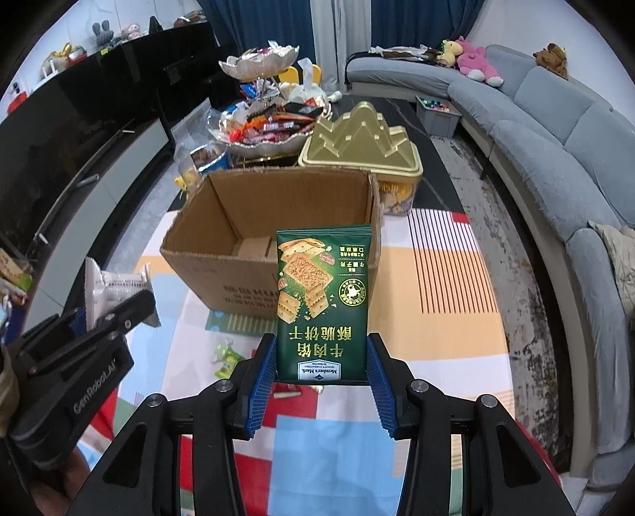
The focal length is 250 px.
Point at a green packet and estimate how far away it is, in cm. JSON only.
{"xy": [322, 264], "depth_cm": 12.6}
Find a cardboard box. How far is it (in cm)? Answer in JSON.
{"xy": [219, 244], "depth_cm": 36.5}
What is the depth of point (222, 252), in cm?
37.3
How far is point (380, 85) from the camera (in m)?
1.360
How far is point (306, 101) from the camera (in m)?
0.523
